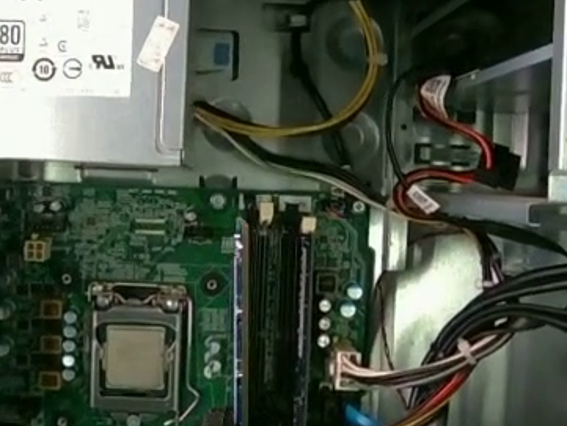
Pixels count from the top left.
What is the distance between the camera and the processor socket near (x=135, y=363)?
About 31.2 cm

Give me the range from the camera to the surface at (x=40, y=335).
About 31.0 cm

The surface at (x=437, y=368) vs the surface at (x=487, y=417), which is nearer the lens?
The surface at (x=437, y=368)

Relative to the camera, is the surface at (x=478, y=47) farther off than the surface at (x=32, y=241)?
Nope

Range to the surface at (x=437, y=184)?
About 29.2 cm

How far is the surface at (x=225, y=206) from where the picture was taken?
About 32.0 cm

